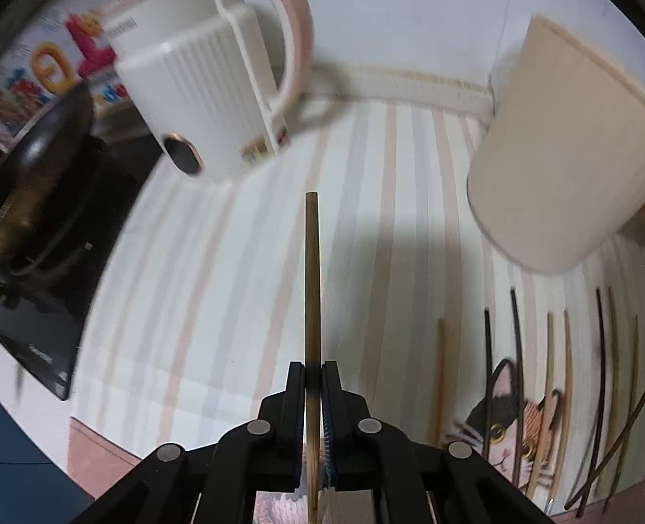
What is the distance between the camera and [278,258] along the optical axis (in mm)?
266

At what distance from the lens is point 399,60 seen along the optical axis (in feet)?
0.96

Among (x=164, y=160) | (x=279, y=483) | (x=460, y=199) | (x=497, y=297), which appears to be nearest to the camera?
(x=279, y=483)

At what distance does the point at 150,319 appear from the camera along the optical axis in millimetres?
249

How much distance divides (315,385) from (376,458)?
5.4cm

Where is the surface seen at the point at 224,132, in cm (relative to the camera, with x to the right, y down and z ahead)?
(-9.0, -12.3, 24.4)

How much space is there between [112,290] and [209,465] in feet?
0.97

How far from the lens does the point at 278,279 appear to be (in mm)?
258

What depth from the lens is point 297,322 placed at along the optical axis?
240 mm

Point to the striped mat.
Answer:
[213,280]

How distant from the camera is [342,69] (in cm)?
32.2

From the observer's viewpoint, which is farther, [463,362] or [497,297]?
[497,297]

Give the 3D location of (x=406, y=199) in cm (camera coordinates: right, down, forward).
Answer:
(8.6, -6.5, 28.6)

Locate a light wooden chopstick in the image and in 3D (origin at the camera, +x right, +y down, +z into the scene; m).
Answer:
[312,275], at (-0.005, 0.006, 0.130)

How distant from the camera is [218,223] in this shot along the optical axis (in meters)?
0.29

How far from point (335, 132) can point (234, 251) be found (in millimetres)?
192

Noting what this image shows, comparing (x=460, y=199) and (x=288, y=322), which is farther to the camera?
(x=460, y=199)

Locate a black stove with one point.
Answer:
(69, 303)

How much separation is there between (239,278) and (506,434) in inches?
11.09

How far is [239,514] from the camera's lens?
4.0 cm
